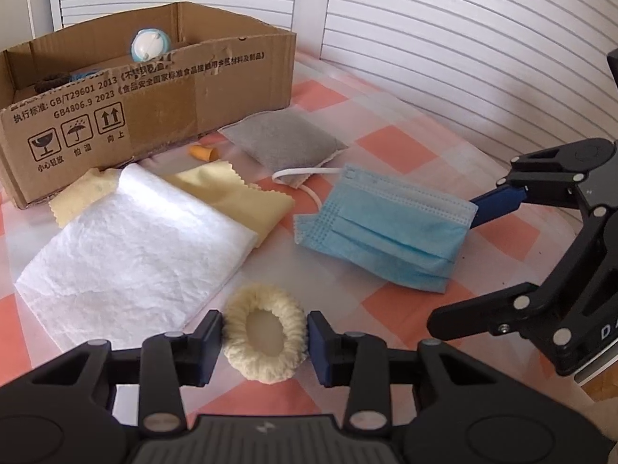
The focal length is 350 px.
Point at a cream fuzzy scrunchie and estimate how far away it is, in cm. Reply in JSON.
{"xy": [265, 334], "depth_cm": 14.7}
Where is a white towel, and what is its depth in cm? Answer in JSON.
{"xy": [137, 249], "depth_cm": 18.7}
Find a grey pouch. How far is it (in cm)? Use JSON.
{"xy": [283, 143], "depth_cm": 25.4}
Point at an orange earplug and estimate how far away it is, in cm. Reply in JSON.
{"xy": [204, 153], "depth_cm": 25.0}
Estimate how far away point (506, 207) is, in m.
0.189
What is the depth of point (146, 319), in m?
0.160
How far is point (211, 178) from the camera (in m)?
0.218
